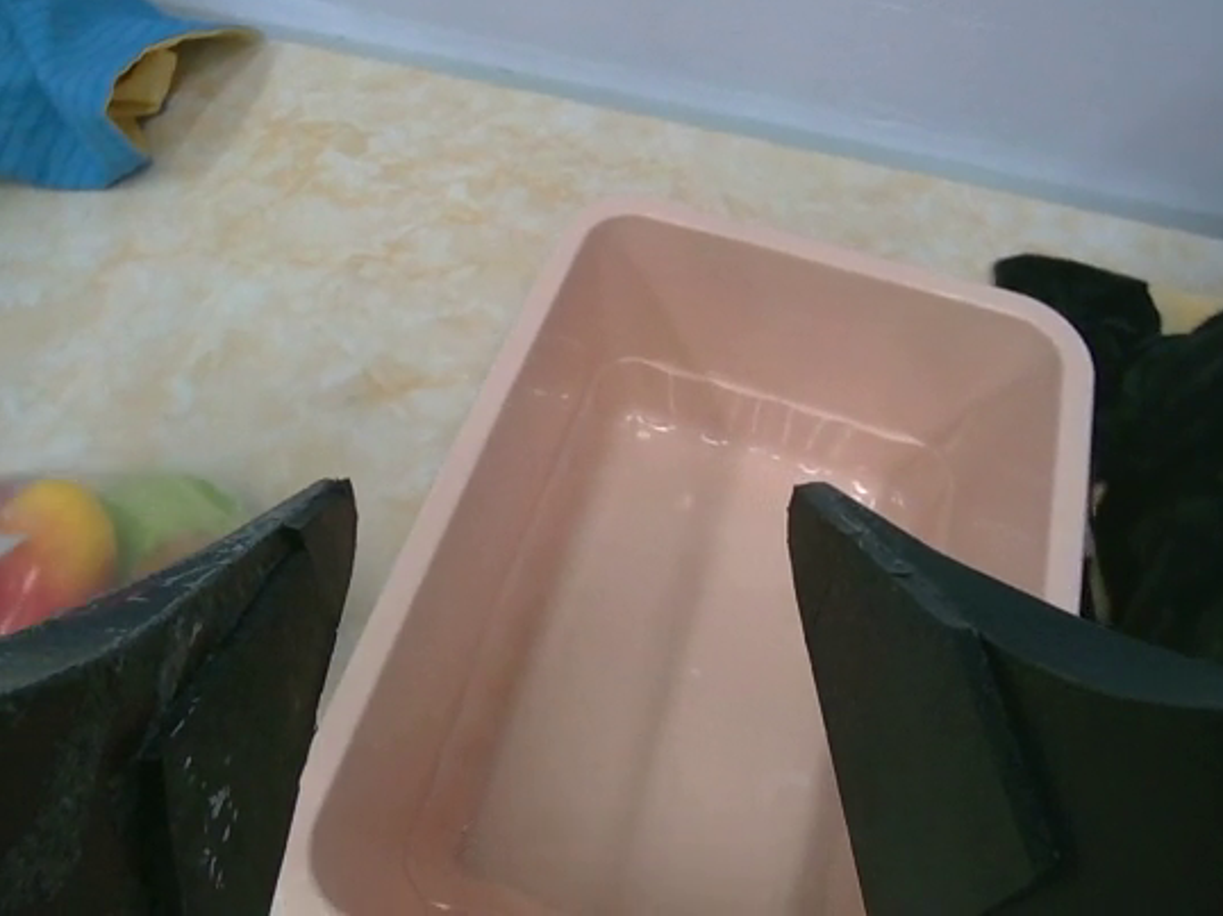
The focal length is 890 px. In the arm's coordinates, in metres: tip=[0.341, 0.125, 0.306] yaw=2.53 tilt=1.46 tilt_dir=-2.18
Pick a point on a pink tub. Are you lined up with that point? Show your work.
Pink tub: at (573, 723)
Going straight down, the gripper lands at: (578, 790)
Error right in the picture ~ -0.002 m
Error up in the picture ~ 0.028 m
Picture right, in the arm's axes = (cos(yaw), sin(yaw)) = (cos(2.53), sin(2.53)) = (-0.819, 0.574)
Picture up, in the arm's axes = (-sin(yaw), cos(yaw)) = (-0.574, -0.819)
Move = error right * picture right + error up * picture up = -0.002 * (-0.819, 0.574) + 0.028 * (-0.574, -0.819) = (-0.014, -0.024) m
Goal = tip + move = (0.341, 0.125) + (-0.014, -0.024) = (0.327, 0.101) m
Distance to move = sqrt((-0.014)**2 + (-0.024)**2) = 0.028 m
Lined up (within 0.02 m)? 0.028 >= 0.02, so no
